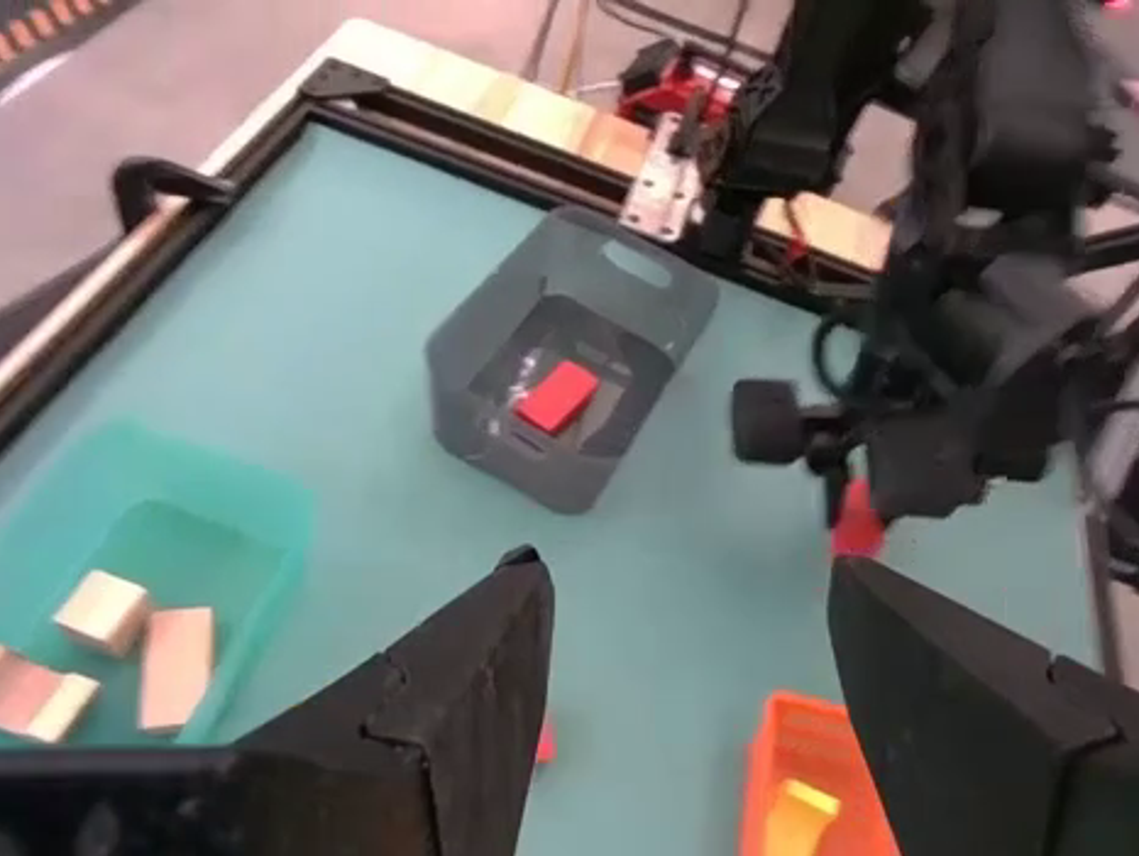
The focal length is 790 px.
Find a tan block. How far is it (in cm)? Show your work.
Pixel: (103, 615)
Edge pixels: (88, 643), (121, 578)
Span in the image = √((121 - 88)² + (643 - 578)²) = 73 px
True span ≈ 3.4 cm
Depth = focal length · true span / span in the image = 790 · 3.4 / 73 = 36.8 cm
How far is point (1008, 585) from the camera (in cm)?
58.7
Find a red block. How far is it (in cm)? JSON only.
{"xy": [548, 407], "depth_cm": 55.1}
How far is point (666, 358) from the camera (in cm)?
62.0
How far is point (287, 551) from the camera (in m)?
0.465
